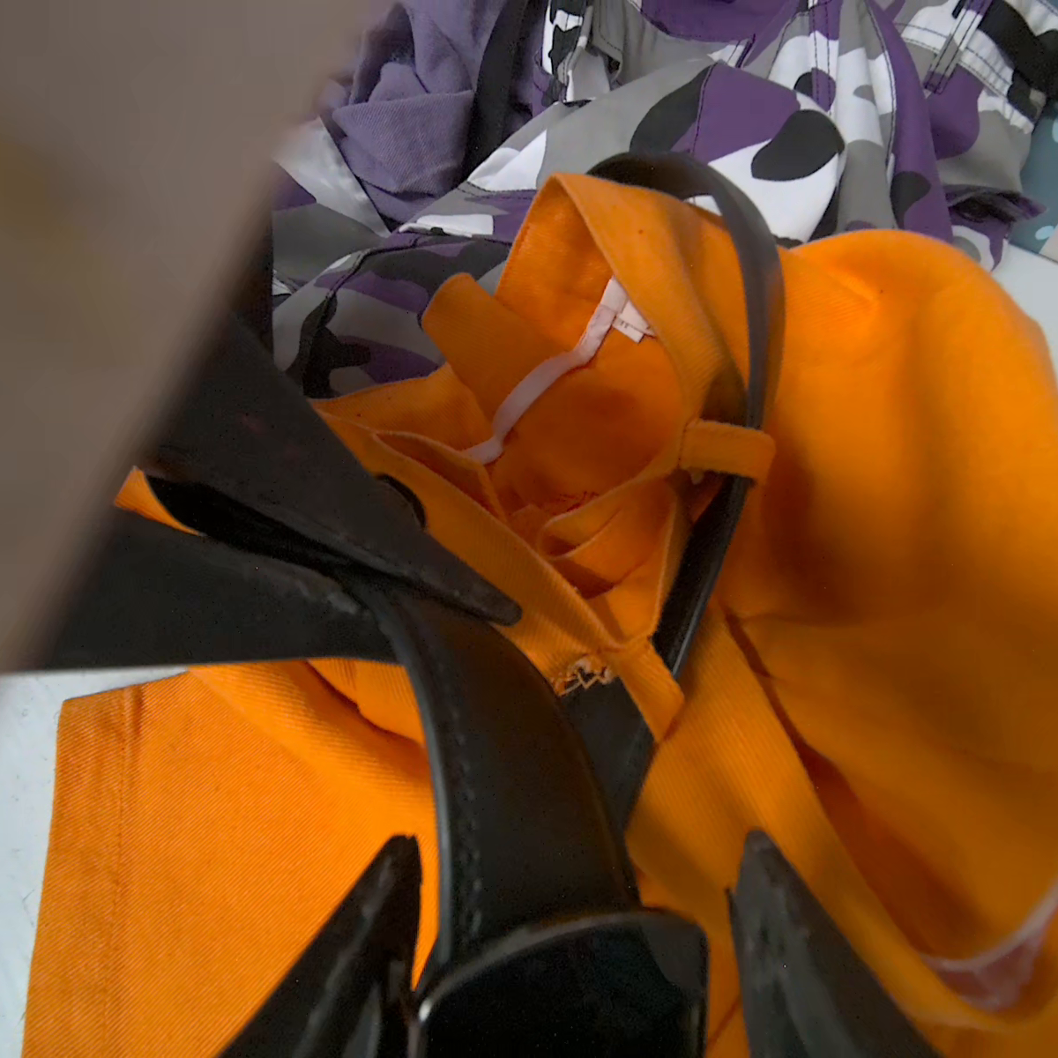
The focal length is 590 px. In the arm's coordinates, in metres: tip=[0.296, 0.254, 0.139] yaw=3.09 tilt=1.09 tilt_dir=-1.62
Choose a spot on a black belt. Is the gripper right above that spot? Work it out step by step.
Black belt: pixel (512, 778)
Where the gripper would land: (580, 861)
Offset right in the image ≈ -0.009 m
Offset up in the image ≈ 0.007 m
Image right, in the arm's axes = (cos(yaw), sin(yaw)) = (cos(3.09), sin(3.09)) = (-0.999, 0.052)
Image up, in the arm's axes = (-sin(yaw), cos(yaw)) = (-0.052, -0.999)
Move = offset right · image right + offset up · image up = -0.009 · (-0.999, 0.052) + 0.007 · (-0.052, -0.999) = (0.009, -0.007) m
Goal = tip + move = (0.296, 0.254) + (0.009, -0.007) = (0.305, 0.247) m
Distance to move = √(0.009² + (-0.007)²) = 0.011 m
Lined up (within 0.02 m)? 0.011 < 0.02, so yes
